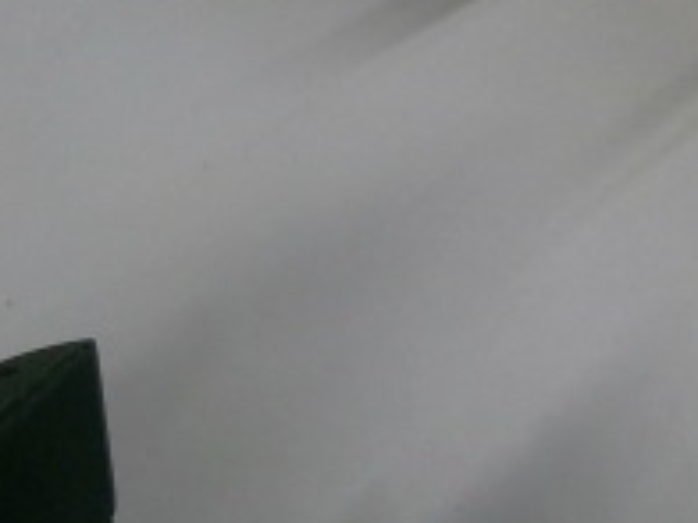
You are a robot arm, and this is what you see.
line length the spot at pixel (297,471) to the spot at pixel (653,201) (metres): 0.113
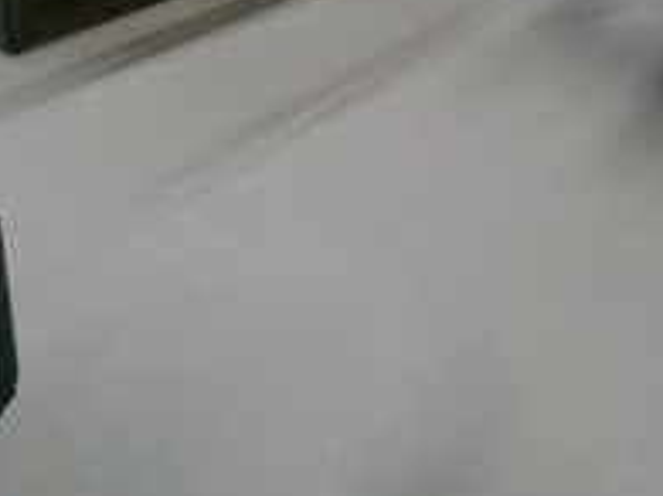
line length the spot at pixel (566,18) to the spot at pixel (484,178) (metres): 0.168
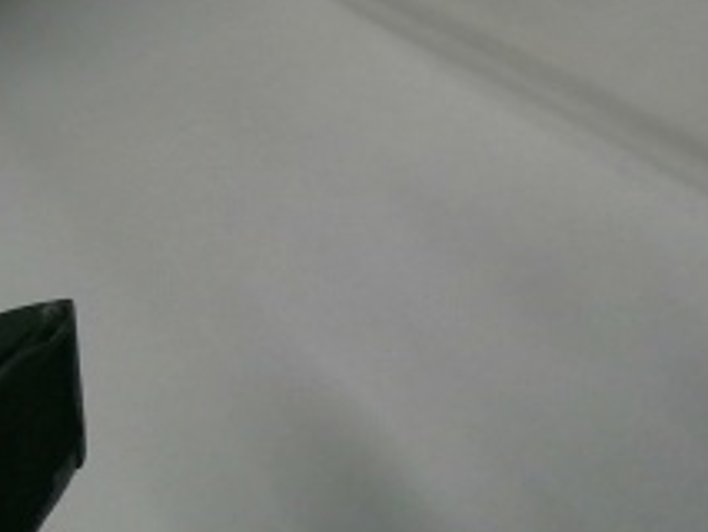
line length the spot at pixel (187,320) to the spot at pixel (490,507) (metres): 0.090
